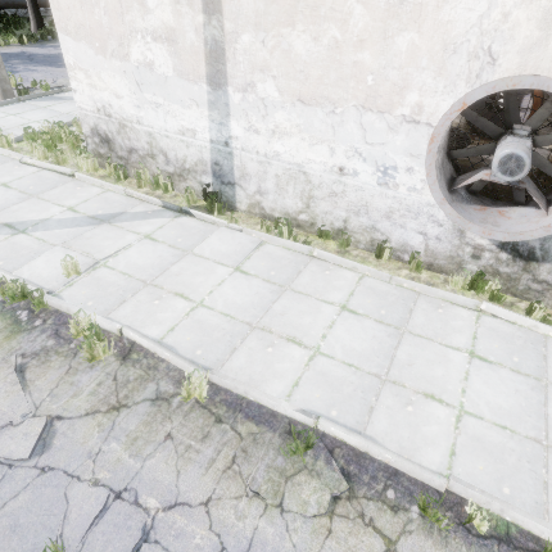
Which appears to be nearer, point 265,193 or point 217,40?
point 217,40

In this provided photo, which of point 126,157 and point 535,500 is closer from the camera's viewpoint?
point 535,500

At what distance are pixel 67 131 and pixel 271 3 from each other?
7586mm

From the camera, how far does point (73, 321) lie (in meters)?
6.28

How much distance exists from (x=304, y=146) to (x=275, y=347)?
3569 mm

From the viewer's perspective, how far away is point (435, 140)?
529 centimetres

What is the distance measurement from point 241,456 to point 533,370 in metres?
4.10

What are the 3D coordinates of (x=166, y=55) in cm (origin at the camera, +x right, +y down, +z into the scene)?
(-199, -407, 758)

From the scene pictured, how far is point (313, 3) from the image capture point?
18.9 ft

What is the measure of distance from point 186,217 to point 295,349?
4.10 meters

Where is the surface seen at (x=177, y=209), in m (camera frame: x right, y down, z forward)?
(-1.98, -1.39, 8.66)

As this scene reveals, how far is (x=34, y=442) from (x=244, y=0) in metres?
6.57

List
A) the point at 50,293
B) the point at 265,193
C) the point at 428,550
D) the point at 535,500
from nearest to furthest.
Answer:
1. the point at 428,550
2. the point at 535,500
3. the point at 50,293
4. the point at 265,193

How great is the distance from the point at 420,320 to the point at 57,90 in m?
15.0

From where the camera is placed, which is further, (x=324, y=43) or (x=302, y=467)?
(x=324, y=43)

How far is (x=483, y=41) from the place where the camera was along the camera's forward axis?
495 centimetres

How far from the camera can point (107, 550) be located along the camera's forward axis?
401cm

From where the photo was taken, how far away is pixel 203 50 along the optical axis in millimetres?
7126

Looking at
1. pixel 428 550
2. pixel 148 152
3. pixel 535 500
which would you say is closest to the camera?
pixel 428 550

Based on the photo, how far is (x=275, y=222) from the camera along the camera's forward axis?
814 centimetres

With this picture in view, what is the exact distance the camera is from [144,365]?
18.5 ft

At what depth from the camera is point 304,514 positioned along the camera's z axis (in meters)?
4.17

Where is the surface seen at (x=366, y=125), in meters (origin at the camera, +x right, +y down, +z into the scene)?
(1.47, -2.44, 6.36)
